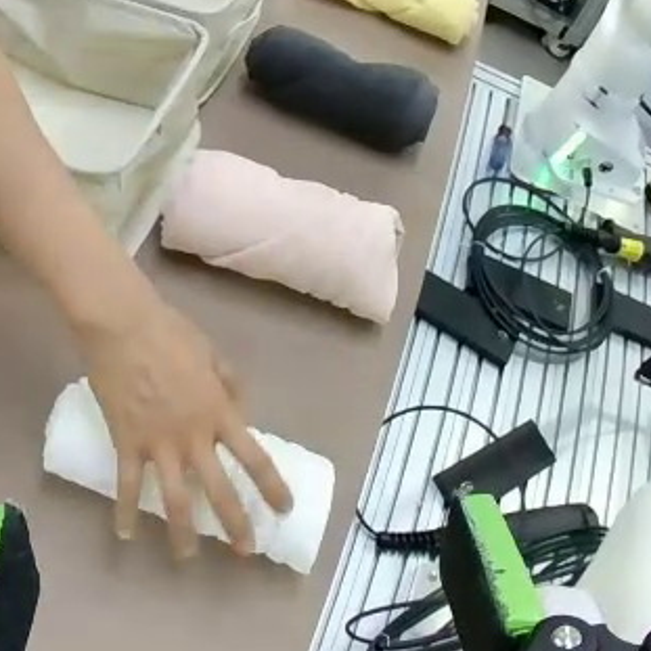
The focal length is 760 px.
Prompt: If the pink roll near (x=308, y=237) is to end up where the white roll near (x=80, y=453) is now, must it go left or right in the camera view?
Response: left

Prompt: If you subtract the horizontal image position of the white roll near (x=80, y=453) from that of the pink roll near (x=308, y=237), measured from the left edge, is the result positive?
Response: yes

